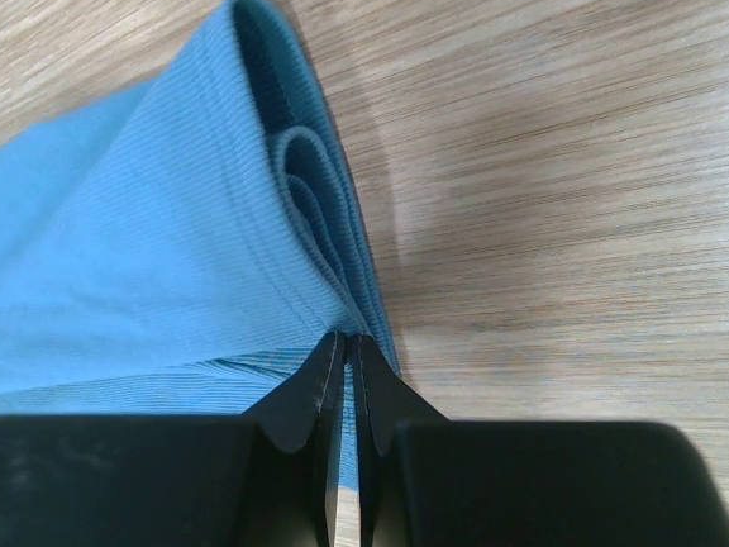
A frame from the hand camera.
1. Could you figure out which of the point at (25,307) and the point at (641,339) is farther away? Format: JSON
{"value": "point at (25,307)"}
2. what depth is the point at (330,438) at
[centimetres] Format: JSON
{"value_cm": 9.5}
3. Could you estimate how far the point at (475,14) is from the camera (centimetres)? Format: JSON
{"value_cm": 11.2}
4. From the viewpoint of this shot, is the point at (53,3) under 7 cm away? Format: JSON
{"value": false}
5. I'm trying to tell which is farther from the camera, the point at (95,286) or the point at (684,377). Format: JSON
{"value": "point at (95,286)"}
